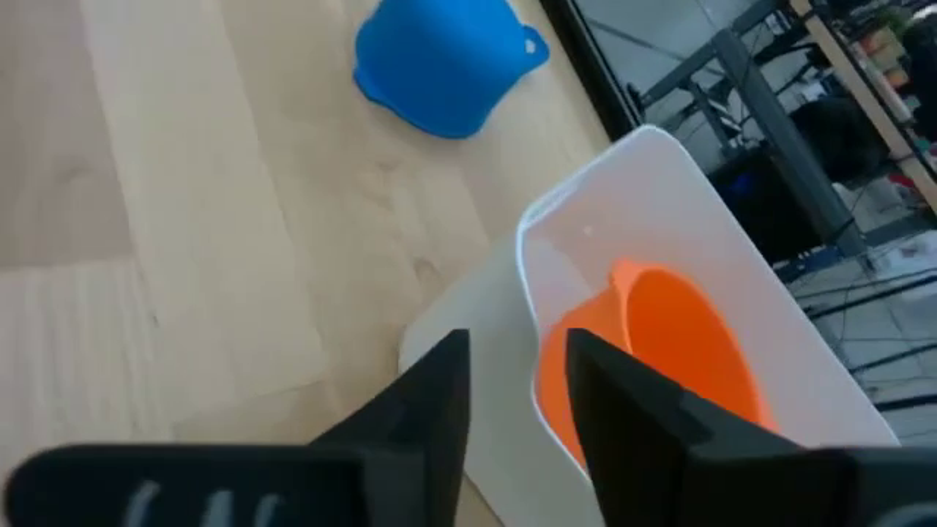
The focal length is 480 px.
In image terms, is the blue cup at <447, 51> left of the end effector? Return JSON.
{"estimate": true}
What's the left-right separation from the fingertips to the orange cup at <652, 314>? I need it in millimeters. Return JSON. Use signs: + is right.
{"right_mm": 66}
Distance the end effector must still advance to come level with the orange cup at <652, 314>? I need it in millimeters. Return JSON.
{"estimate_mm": 84}
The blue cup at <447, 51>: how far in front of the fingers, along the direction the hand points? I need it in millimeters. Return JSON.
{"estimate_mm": 129}
